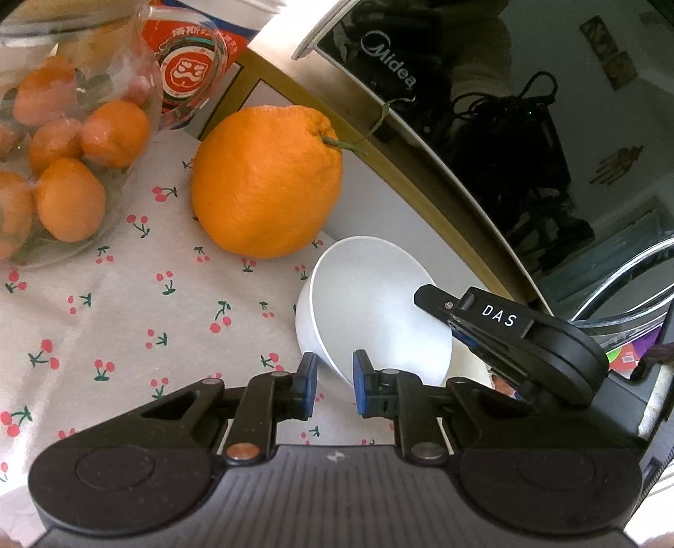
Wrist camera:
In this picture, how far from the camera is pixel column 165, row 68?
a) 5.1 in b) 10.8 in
a
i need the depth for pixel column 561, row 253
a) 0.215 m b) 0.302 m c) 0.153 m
a
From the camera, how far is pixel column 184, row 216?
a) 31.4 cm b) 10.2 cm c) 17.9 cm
c
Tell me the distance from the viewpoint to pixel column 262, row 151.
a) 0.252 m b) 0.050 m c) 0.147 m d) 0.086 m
c
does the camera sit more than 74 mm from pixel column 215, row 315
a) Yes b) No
a
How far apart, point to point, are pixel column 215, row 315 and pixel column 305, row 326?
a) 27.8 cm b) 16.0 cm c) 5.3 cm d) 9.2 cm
c
